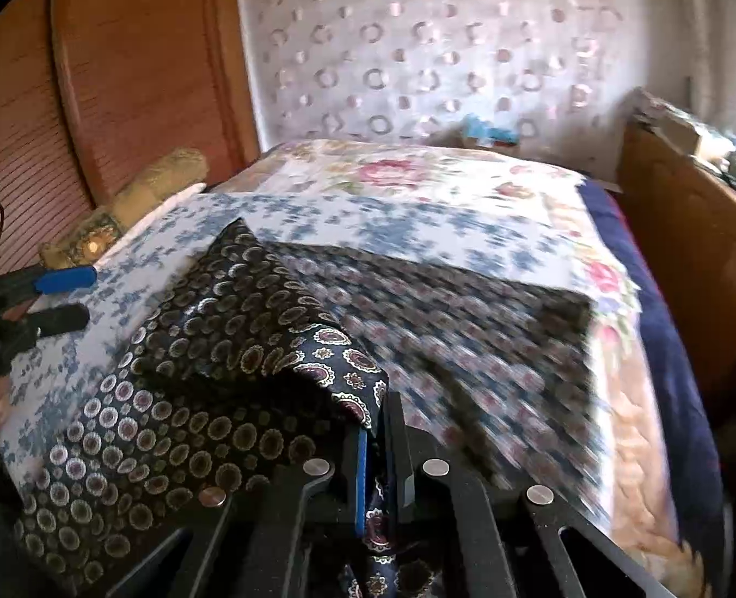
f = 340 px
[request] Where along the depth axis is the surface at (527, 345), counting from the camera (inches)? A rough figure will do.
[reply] 9 inches
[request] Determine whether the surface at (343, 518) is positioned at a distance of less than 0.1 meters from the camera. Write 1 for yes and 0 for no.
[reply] 1
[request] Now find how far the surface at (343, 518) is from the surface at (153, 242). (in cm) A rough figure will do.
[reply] 46 centimeters
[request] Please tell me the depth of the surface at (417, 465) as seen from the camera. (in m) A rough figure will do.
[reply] 0.08 meters
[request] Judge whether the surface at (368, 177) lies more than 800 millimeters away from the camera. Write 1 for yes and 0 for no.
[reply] 1
